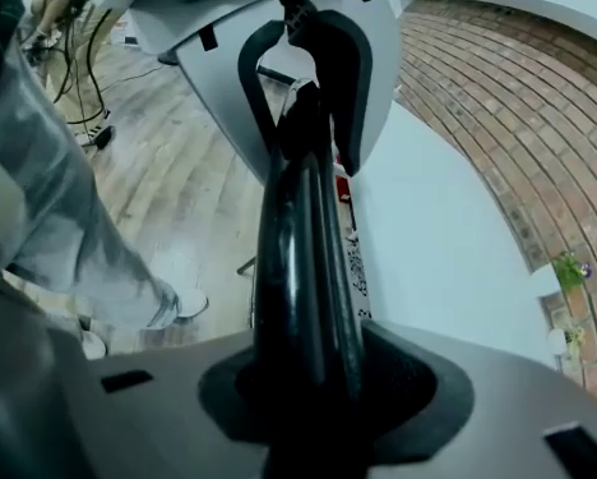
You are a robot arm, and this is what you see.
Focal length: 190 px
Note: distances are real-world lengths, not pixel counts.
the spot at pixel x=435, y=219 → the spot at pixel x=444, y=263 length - 5.8 cm
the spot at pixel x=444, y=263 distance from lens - 14.6 cm
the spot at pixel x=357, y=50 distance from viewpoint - 6.8 cm
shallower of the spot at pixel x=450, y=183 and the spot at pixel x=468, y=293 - The spot at pixel x=468, y=293
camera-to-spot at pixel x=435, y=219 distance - 17.7 cm
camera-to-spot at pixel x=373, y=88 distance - 8.6 cm
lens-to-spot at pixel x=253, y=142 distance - 10.1 cm
